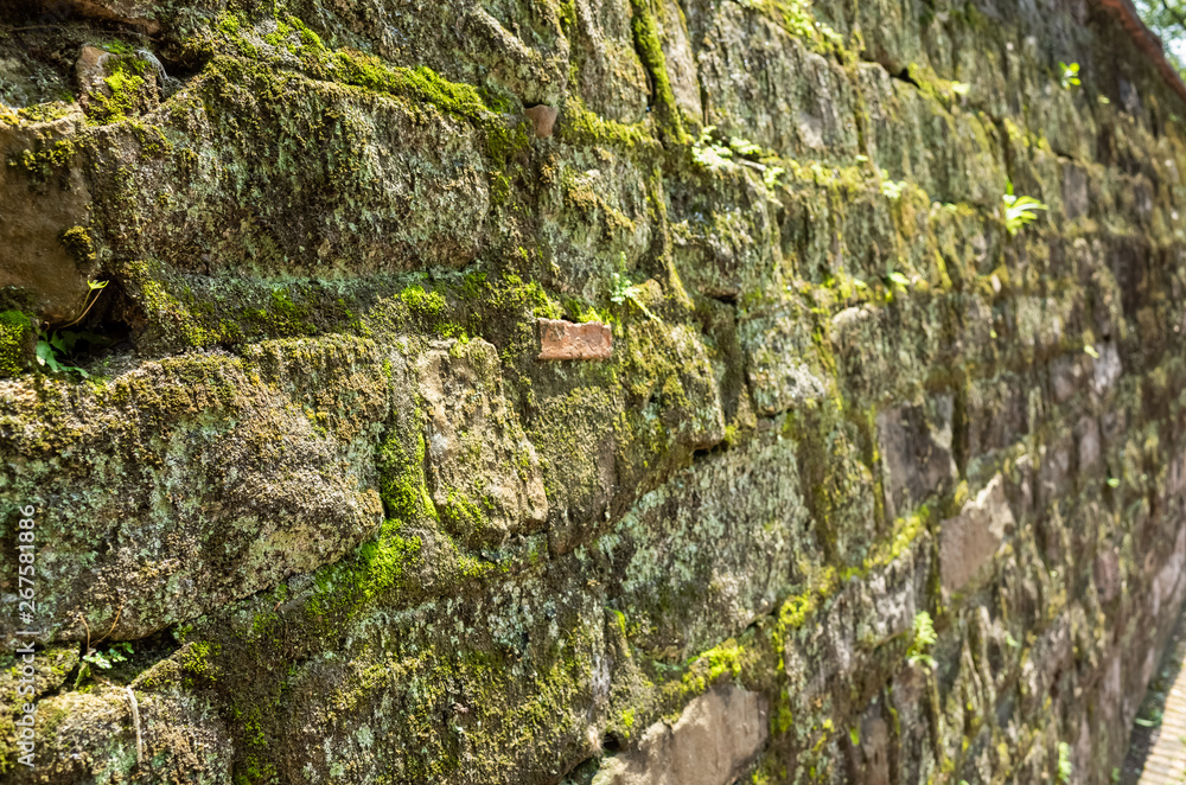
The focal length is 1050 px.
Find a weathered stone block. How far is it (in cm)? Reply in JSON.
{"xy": [974, 535], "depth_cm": 270.6}
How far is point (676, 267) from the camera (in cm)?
174.3
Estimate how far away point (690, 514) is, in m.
1.73
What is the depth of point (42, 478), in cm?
104.2
